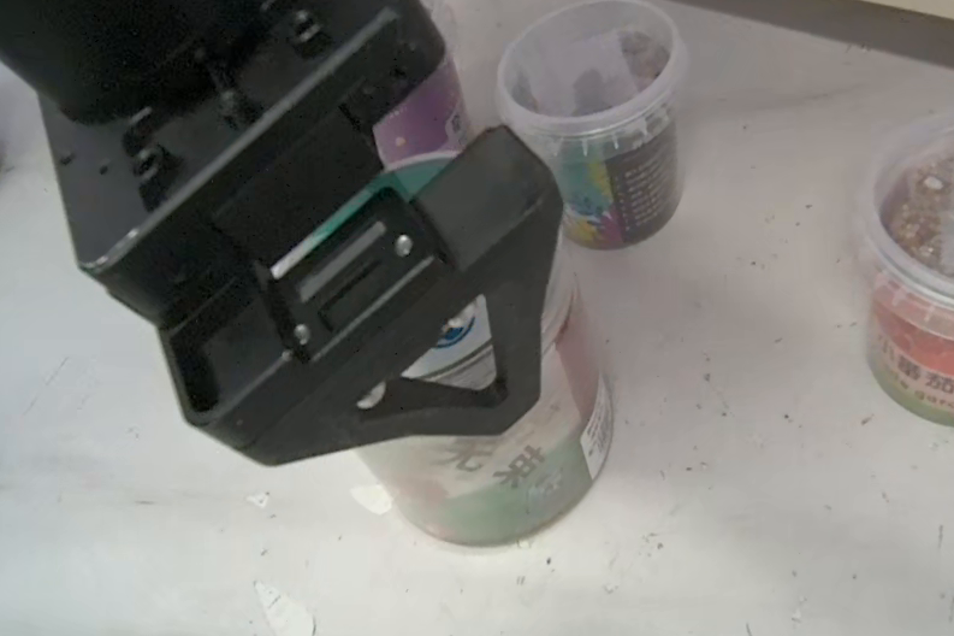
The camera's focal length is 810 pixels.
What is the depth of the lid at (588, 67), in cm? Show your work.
True size ≈ 6.7 cm
Edges: (498, 93), (682, 41)
Apparent size = sqrt((682 - 498)^2 + (93 - 41)^2) = 191 px
Distance = focal length * true size / apparent size = 810 * 6.7 / 191 = 28.4 cm
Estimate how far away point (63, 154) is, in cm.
14.4
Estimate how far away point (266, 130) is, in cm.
12.3
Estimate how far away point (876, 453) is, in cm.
24.8
